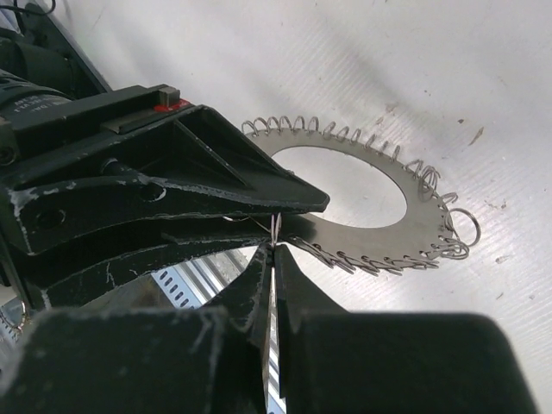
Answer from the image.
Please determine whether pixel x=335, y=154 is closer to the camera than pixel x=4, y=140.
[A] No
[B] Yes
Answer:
[A]
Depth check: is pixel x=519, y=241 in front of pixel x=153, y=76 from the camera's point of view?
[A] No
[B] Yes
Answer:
[B]
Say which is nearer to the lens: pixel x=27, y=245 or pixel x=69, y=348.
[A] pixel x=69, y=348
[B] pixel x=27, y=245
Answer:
[A]
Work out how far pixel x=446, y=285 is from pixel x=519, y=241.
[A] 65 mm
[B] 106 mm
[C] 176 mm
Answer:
[A]
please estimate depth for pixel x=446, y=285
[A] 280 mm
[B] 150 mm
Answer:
[A]
